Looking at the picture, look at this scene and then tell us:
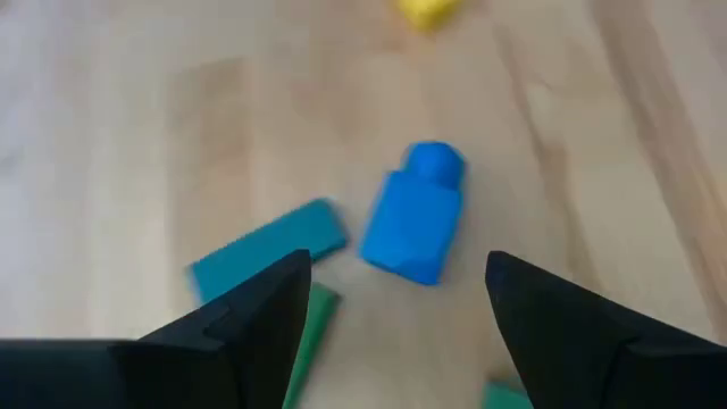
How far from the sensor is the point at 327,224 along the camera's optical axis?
16.4 centimetres

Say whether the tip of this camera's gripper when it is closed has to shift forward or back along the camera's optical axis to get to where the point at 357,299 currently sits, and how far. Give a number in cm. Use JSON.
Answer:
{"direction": "forward", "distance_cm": 5.9}

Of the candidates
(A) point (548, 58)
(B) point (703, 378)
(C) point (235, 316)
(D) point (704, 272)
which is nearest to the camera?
(B) point (703, 378)

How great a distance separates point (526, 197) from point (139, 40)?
23.9 centimetres

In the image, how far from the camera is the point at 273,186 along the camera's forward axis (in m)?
0.19

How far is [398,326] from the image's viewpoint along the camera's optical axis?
0.16 meters

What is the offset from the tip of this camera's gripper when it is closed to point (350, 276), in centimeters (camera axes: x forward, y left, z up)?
(6.1, 1.8, -1.3)

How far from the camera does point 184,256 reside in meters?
0.18

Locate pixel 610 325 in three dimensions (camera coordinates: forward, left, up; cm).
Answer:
(6.3, -4.2, -2.0)

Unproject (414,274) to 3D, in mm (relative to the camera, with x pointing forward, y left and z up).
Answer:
(140, -18, -25)

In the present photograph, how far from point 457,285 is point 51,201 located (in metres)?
0.22

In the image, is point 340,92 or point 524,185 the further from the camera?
point 340,92

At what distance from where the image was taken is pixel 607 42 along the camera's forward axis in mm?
180

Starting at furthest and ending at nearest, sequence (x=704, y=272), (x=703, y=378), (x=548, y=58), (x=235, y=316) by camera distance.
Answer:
(x=548, y=58) → (x=704, y=272) → (x=235, y=316) → (x=703, y=378)

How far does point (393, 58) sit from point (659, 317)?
6.66 inches

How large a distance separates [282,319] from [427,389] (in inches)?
4.02

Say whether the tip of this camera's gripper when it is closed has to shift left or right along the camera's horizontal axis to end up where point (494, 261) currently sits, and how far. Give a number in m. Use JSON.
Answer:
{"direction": "right", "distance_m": 0.026}

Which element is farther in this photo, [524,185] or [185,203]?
[185,203]

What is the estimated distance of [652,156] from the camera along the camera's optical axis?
0.539 ft

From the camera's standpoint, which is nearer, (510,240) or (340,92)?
(510,240)

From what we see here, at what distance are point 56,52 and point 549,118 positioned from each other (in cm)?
29.2

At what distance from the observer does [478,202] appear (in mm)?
170

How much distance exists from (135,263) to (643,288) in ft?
0.78

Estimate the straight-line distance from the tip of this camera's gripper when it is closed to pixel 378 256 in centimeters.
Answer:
3.3

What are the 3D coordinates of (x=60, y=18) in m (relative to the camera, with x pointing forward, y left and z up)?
(0.234, 0.197, 0.122)

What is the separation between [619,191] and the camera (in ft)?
0.53

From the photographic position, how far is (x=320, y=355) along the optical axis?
16.4 cm
